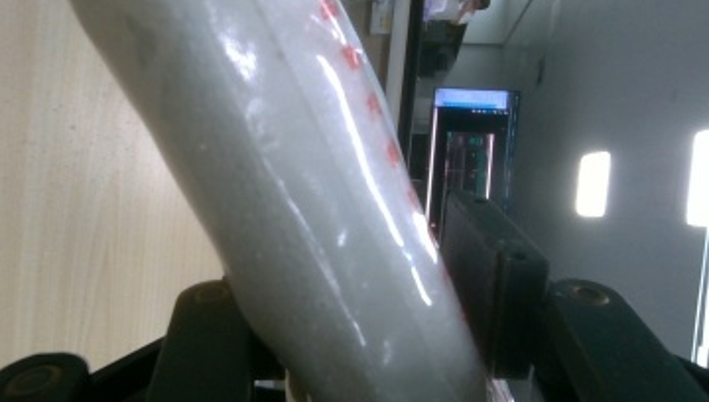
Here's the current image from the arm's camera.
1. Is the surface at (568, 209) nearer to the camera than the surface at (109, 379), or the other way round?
the surface at (109, 379)
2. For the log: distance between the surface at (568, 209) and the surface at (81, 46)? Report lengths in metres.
2.54 metres
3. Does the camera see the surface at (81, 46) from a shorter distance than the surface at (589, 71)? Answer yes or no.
yes
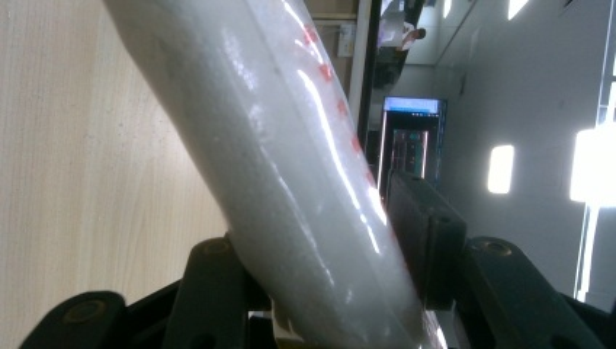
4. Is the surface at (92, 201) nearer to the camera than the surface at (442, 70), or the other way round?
the surface at (92, 201)
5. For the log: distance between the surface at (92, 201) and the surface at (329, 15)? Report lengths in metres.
1.26 metres
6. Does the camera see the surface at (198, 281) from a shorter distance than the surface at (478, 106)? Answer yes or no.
yes
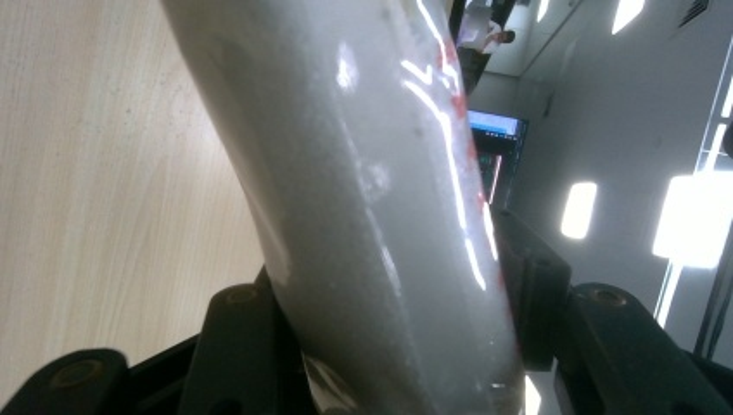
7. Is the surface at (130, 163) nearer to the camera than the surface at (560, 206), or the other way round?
the surface at (130, 163)
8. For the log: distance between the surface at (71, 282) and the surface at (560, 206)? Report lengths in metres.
2.46 metres
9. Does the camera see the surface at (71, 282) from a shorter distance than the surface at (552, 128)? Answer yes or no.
yes
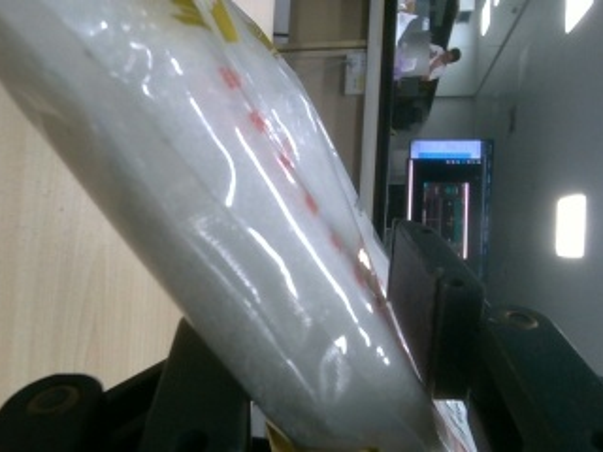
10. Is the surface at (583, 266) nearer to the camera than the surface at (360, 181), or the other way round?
the surface at (360, 181)
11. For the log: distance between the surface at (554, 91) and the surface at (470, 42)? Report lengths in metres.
0.73 metres
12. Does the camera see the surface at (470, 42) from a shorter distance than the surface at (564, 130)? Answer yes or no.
no
